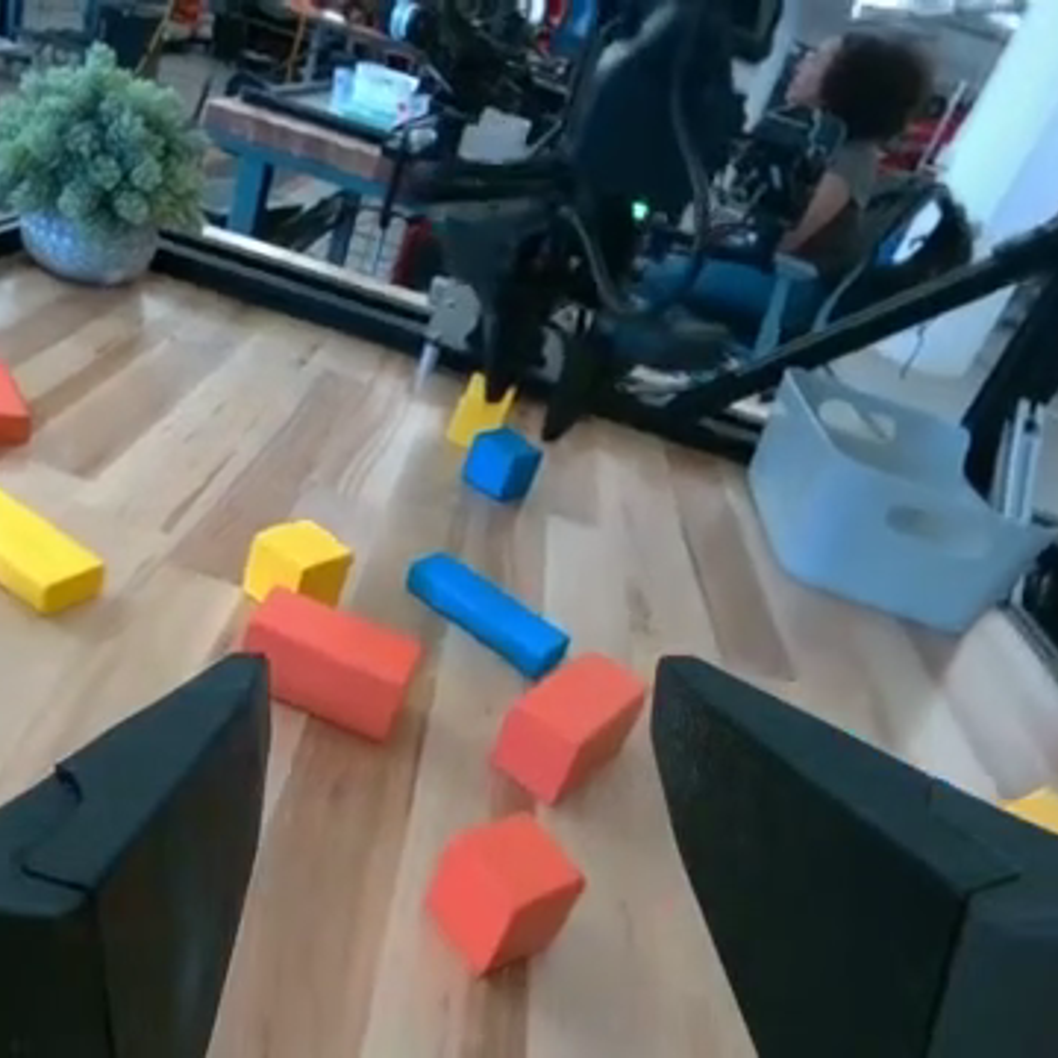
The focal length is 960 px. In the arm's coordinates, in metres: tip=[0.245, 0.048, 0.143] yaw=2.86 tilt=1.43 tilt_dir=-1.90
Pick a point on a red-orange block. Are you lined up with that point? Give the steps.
Red-orange block: pixel (506, 886)
Spot straight below the gripper: below the image
Error right in the image ~ 0.061 m
Error up in the image ~ 0.103 m
Image right, in the arm's axes = (cos(yaw), sin(yaw)) = (cos(2.86), sin(2.86)) = (-0.961, 0.278)
Image up, in the arm's axes = (-sin(yaw), cos(yaw)) = (-0.278, -0.961)
Move = error right * image right + error up * image up = 0.061 * (-0.961, 0.278) + 0.103 * (-0.278, -0.961) = (-0.087, -0.082) m
New position = tip + move = (0.245, 0.048) + (-0.087, -0.082) = (0.158, -0.034) m
Distance to move = sqrt((-0.087)**2 + (-0.082)**2) = 0.120 m
Lined up (within 0.02 m)? 0.120 >= 0.02, so no
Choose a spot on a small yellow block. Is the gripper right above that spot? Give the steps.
Small yellow block: pixel (298, 556)
Spot straight below the gripper: below the image
Error right in the image ~ -0.014 m
Error up in the image ~ 0.253 m
Image right, in the arm's axes = (cos(yaw), sin(yaw)) = (cos(2.86), sin(2.86)) = (-0.961, 0.278)
Image up, in the arm's axes = (-sin(yaw), cos(yaw)) = (-0.278, -0.961)
Move = error right * image right + error up * image up = -0.014 * (-0.961, 0.278) + 0.253 * (-0.278, -0.961) = (-0.057, -0.247) m
New position = tip + move = (0.245, 0.048) + (-0.057, -0.247) = (0.188, -0.199) m
Distance to move = sqrt((-0.057)**2 + (-0.247)**2) = 0.253 m
Lined up (within 0.02 m)? 0.253 >= 0.02, so no
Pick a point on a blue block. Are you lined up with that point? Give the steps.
Blue block: pixel (454, 589)
Spot straight below the gripper: below the image
Error right in the image ~ 0.059 m
Error up in the image ~ 0.285 m
Image right, in the arm's axes = (cos(yaw), sin(yaw)) = (cos(2.86), sin(2.86)) = (-0.961, 0.278)
Image up, in the arm's axes = (-sin(yaw), cos(yaw)) = (-0.278, -0.961)
Move = error right * image right + error up * image up = 0.059 * (-0.961, 0.278) + 0.285 * (-0.278, -0.961) = (-0.136, -0.257) m
New position = tip + move = (0.245, 0.048) + (-0.136, -0.257) = (0.109, -0.209) m
Distance to move = sqrt((-0.136)**2 + (-0.257)**2) = 0.291 m
Lined up (within 0.02 m)? 0.291 >= 0.02, so no
